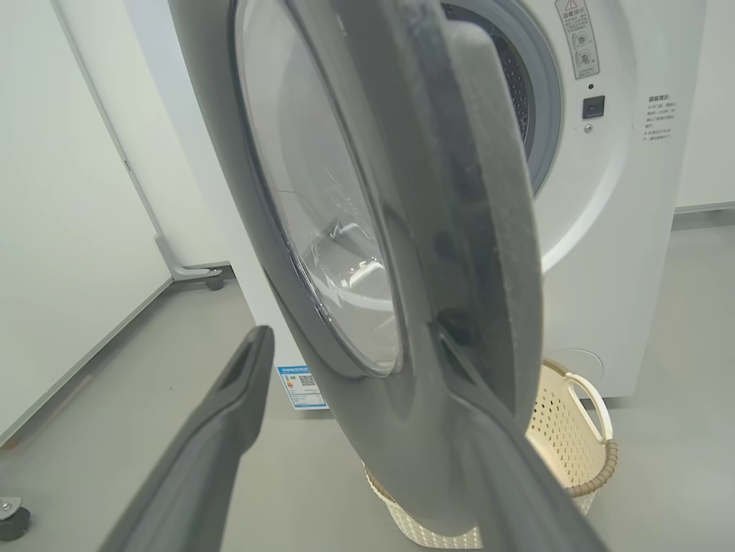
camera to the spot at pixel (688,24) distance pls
It's 363 mm away.
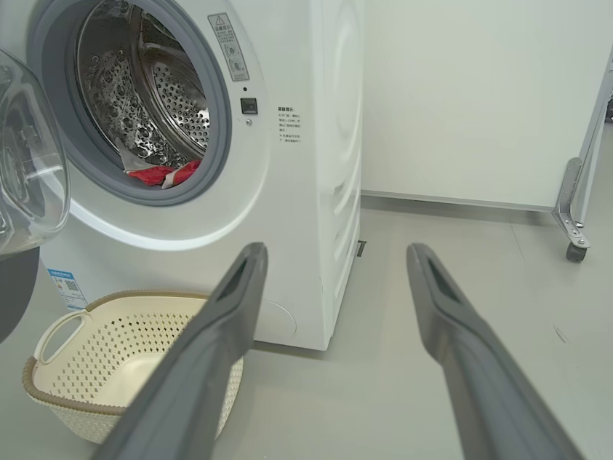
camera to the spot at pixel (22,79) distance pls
It's 446 mm away.
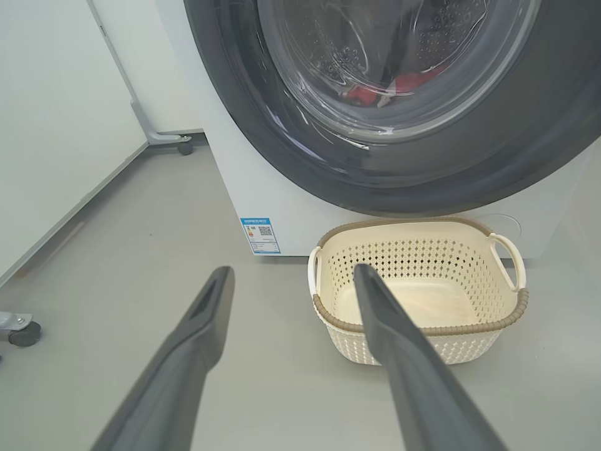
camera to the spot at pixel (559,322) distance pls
It's 498 mm away.
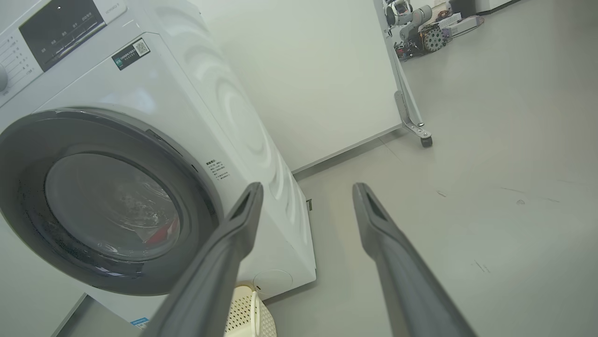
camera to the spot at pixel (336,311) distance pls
It's 594 mm away.
